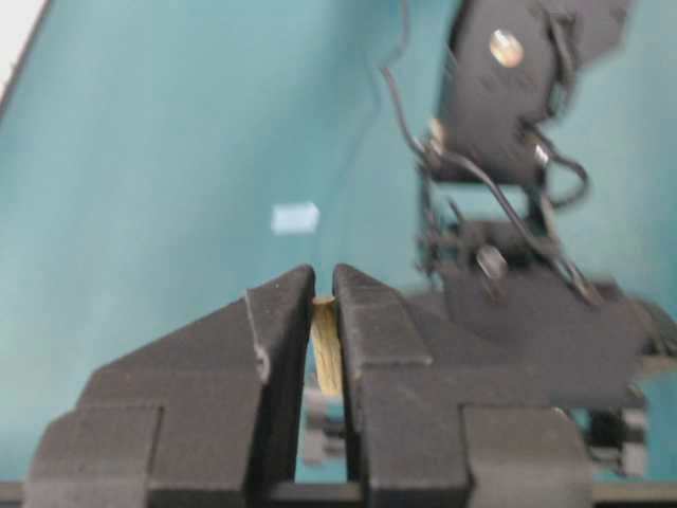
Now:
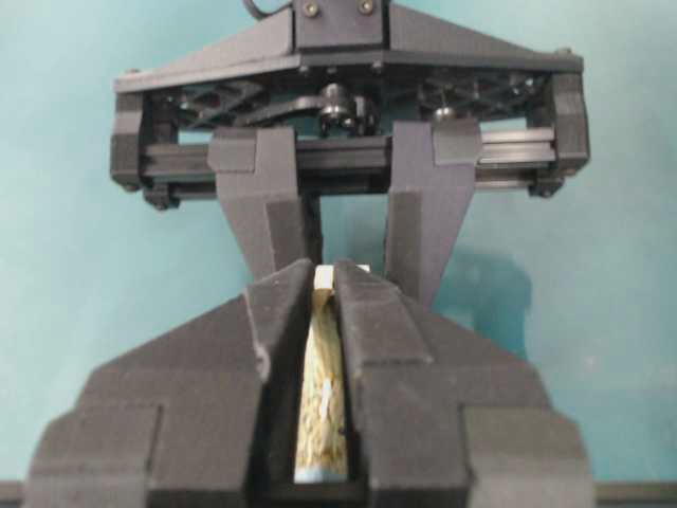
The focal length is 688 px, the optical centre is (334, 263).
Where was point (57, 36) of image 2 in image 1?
[154, 175]
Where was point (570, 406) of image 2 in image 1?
out of view
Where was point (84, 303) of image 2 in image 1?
out of view
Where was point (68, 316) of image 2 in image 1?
out of view
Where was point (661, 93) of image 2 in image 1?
out of view
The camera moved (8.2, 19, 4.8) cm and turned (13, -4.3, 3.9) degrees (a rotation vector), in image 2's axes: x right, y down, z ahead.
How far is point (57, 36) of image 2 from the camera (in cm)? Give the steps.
Match in image 1: (154, 175)
Lens distortion: small
With the camera's turn undone = (154, 175) rotated by (-13, 4.3, -3.9) degrees = (208, 342)
Disparity in y = 342 - 36 = 306 px
Pixels from centre = 342 - 263 = 79 px
Depth = (focal length · move down - pixels from centre · move ahead) / disparity = (688 · 19 - 79 · 4.8) / 306 = (13072 - 379.2) / 306 = 12692.8 / 306 = 41.5 cm
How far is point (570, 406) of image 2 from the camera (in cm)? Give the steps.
Match in image 1: out of view, so can't triangulate
Estimated depth ≈ 21.7 cm
